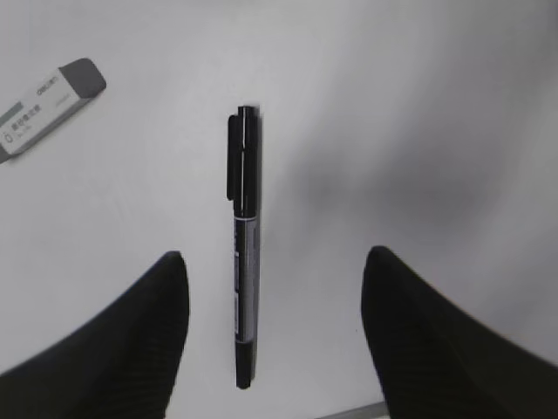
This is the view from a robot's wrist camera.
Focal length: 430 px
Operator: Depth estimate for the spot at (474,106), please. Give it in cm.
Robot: 18.3 centimeters.
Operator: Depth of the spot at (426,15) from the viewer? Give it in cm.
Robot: Somewhere near 17.7 centimeters.
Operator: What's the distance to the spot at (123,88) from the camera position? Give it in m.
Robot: That's 0.196 meters.
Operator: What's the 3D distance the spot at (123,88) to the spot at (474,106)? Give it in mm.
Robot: It's about 155 millimeters.
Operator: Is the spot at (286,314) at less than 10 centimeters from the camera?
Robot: No.
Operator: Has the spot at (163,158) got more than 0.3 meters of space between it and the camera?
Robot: No.
